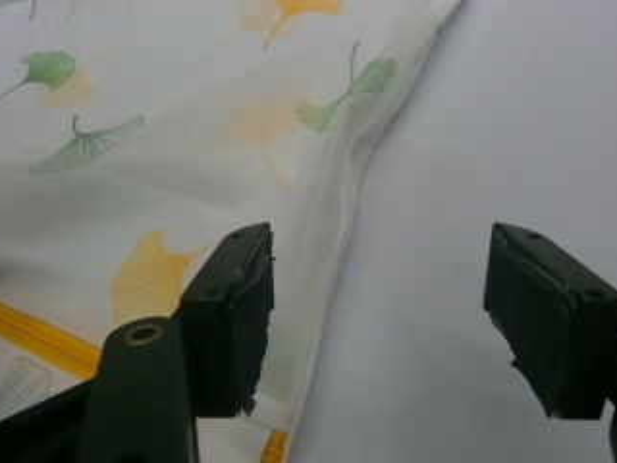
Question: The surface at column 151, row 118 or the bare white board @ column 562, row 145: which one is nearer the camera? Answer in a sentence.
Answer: Of the surface at column 151, row 118 and the bare white board @ column 562, row 145, nearest the camera position is the bare white board @ column 562, row 145.

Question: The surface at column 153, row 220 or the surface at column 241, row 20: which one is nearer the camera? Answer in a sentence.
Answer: Of the surface at column 153, row 220 and the surface at column 241, row 20, nearest the camera position is the surface at column 153, row 220.

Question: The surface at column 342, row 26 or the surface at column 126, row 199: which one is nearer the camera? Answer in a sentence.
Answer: Of the surface at column 342, row 26 and the surface at column 126, row 199, nearest the camera position is the surface at column 126, row 199.

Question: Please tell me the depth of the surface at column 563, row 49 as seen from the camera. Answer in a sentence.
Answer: In this image, the depth of the surface at column 563, row 49 is roughly 19.2 cm.

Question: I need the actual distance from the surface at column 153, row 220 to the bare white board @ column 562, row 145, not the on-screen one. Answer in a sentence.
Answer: A string stretched from the surface at column 153, row 220 to the bare white board @ column 562, row 145 would measure 17.5 cm.

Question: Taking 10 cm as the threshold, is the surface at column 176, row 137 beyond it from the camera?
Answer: yes

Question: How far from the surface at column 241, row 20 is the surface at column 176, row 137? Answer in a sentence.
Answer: The vector from the surface at column 176, row 137 to the surface at column 241, row 20 has a length of 10.0 cm.

